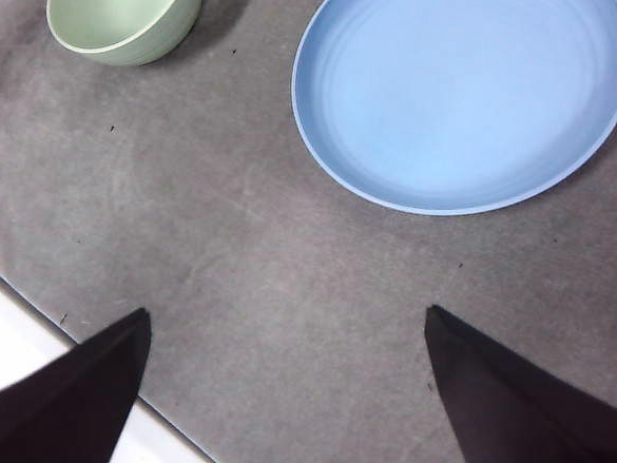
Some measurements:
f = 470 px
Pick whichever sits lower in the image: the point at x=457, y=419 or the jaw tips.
the point at x=457, y=419
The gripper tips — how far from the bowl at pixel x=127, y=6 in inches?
16.3 inches
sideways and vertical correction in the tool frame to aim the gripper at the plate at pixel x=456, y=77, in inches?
right 4.3 inches / up 1.5 inches
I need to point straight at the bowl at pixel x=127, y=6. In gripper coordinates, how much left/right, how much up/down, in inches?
left 5.9 inches / up 3.4 inches
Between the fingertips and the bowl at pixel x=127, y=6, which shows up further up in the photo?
the bowl at pixel x=127, y=6
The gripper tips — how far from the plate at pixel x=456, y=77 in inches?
9.7 inches
